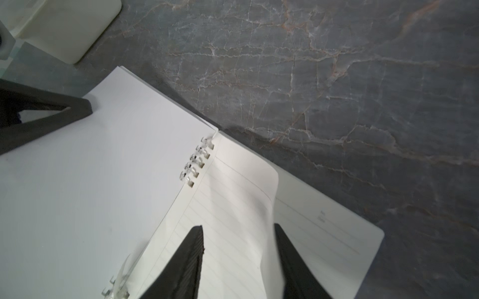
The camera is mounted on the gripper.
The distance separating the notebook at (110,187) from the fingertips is 0.138 metres.
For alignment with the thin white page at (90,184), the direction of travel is left.
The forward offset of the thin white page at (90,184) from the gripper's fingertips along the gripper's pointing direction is 0.065 metres.
